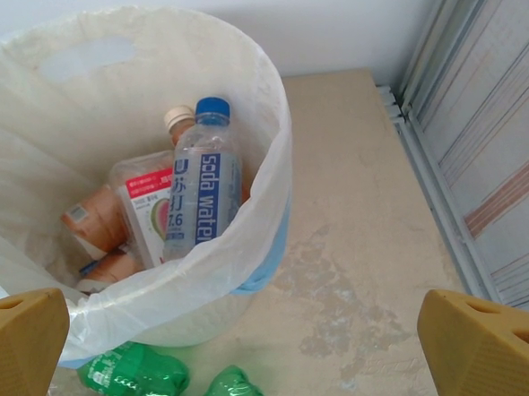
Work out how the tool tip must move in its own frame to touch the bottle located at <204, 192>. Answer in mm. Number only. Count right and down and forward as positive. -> -30, 60, 171
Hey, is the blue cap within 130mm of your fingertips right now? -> no
